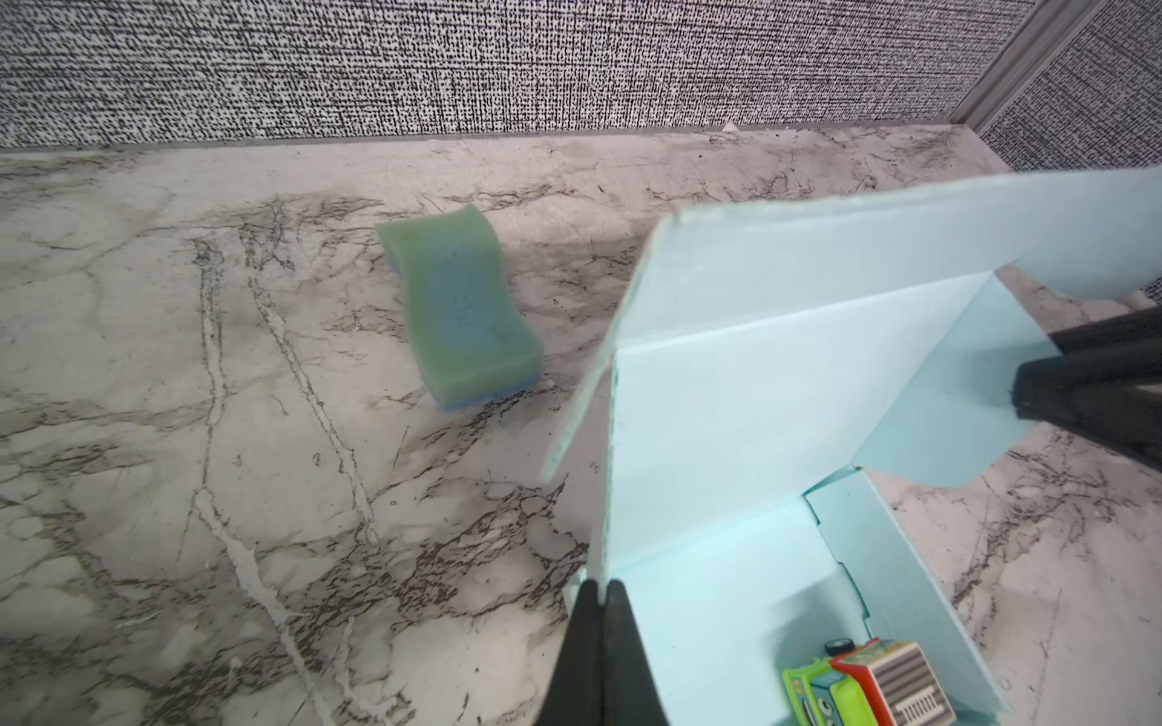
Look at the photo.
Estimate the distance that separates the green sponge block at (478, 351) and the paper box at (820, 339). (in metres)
The distance is about 0.155 metres.
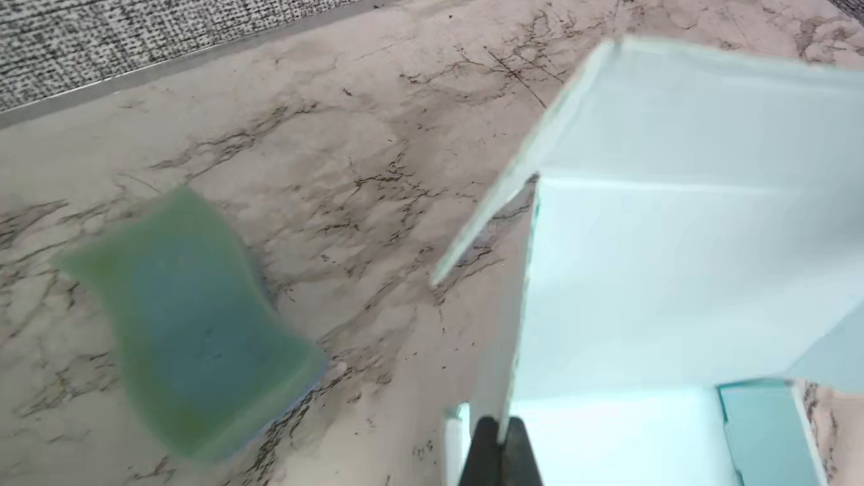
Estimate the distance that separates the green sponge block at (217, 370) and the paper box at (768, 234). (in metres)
The distance is about 0.208 metres.
